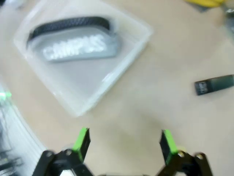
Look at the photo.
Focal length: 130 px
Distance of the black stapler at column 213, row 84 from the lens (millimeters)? approx. 211mm
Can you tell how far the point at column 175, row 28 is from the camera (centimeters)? approx. 25.5cm
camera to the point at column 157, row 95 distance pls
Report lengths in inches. approx. 10.2in
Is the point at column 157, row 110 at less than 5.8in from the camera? no
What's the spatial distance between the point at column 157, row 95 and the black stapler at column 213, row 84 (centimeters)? approx. 12.1cm
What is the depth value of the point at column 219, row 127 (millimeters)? approx. 221mm
